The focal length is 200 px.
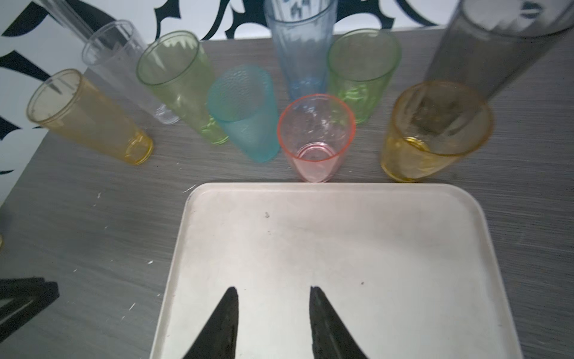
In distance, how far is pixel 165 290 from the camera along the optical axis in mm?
289

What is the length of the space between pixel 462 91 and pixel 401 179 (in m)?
0.106

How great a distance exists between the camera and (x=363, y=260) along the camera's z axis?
0.245 m

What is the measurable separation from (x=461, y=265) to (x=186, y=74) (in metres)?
0.365

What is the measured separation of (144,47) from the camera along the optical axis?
0.941ft

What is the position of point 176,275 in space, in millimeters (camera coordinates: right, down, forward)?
(-148, 128, 289)

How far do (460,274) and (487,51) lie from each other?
206mm

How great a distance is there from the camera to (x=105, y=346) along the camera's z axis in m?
0.279

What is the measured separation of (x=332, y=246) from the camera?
10.19 inches

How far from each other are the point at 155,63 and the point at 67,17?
515 mm

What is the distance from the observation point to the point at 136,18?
50.8 centimetres

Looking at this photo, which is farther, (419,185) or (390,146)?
(419,185)

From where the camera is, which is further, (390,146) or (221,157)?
(221,157)

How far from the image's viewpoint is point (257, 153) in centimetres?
29.2

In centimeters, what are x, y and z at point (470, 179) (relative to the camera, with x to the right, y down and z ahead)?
(24.0, -0.2, 25.2)

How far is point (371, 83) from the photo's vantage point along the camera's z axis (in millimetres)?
230

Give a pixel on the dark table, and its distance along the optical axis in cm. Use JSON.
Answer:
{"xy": [77, 211], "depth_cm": 37.8}

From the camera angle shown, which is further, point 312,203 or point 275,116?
point 312,203

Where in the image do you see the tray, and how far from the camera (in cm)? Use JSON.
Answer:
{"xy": [357, 243], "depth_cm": 25.3}
